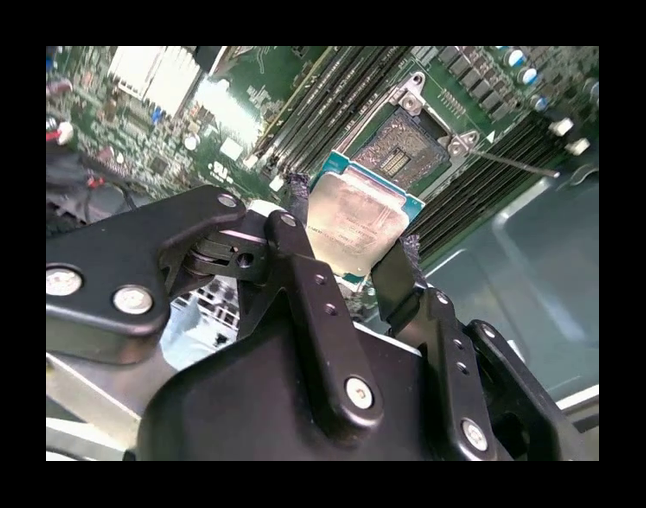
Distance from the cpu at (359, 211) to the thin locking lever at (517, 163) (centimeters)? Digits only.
16.3
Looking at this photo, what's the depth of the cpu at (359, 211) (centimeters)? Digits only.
14.1
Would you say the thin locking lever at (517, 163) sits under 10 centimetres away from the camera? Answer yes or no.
no
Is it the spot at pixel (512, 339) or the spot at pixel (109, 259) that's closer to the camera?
spot at pixel (109, 259)
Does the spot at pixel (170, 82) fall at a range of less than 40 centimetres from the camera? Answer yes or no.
yes
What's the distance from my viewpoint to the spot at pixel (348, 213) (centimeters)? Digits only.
14.2
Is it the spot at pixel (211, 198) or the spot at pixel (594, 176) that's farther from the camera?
spot at pixel (594, 176)
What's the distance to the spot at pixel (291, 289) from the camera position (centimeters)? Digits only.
8.3
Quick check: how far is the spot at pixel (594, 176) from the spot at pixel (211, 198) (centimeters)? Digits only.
24.4
